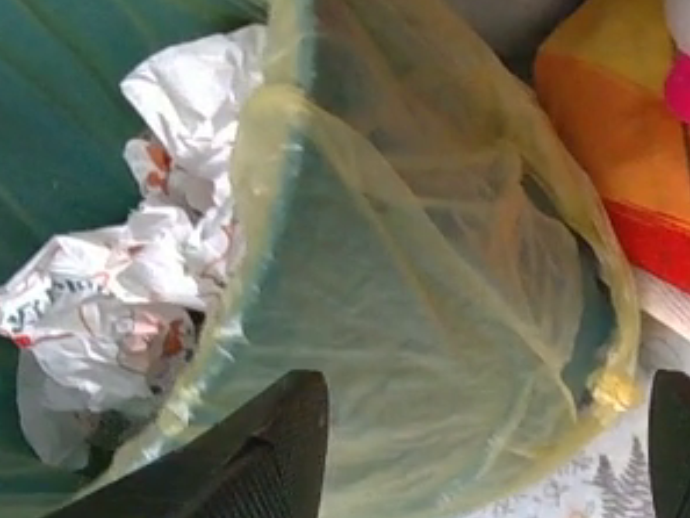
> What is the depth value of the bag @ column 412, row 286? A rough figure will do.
About 24 centimeters.
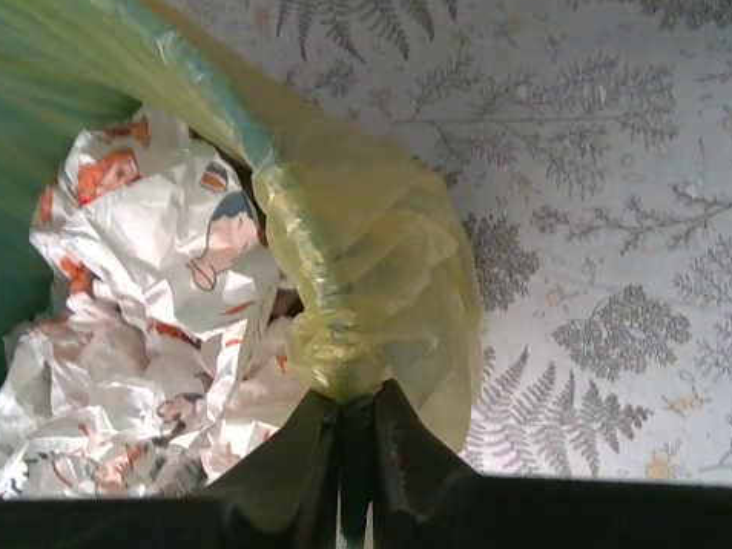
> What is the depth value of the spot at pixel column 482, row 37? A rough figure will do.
About 38 centimeters.
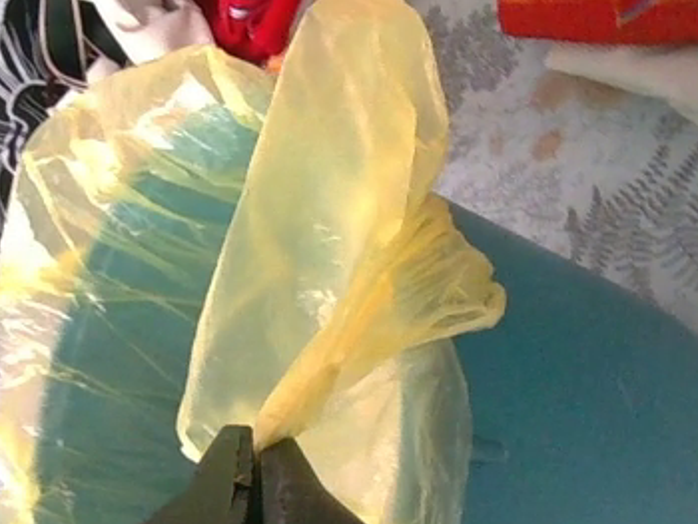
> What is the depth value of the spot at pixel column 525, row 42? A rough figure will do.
About 58 centimeters.
